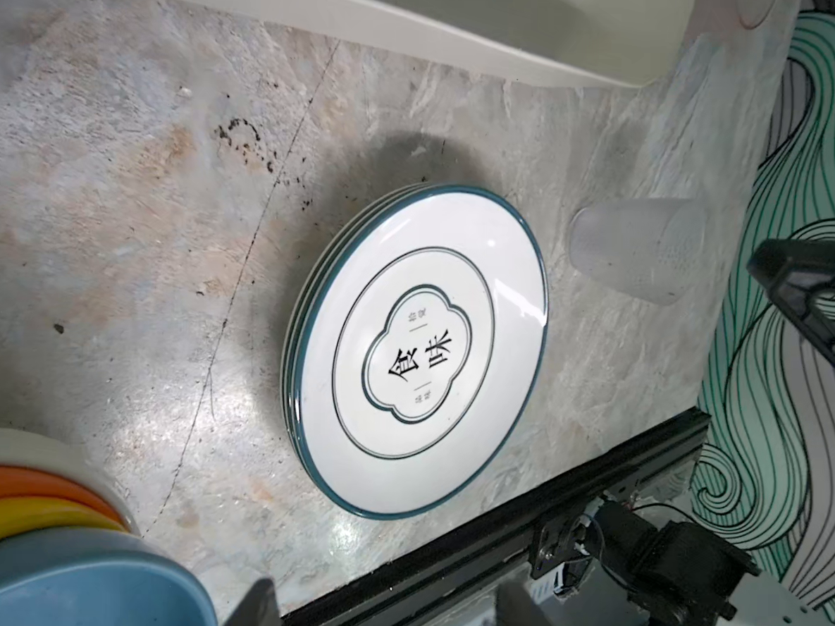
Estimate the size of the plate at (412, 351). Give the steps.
Actual span ≈ 19.2 cm
Edge pixels: (365, 515), (462, 186)
Span in the image = √((462 − 365)² + (515 − 186)²) = 343 px
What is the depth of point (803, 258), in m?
0.19
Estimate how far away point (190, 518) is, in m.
0.26
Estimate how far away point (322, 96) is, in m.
0.24
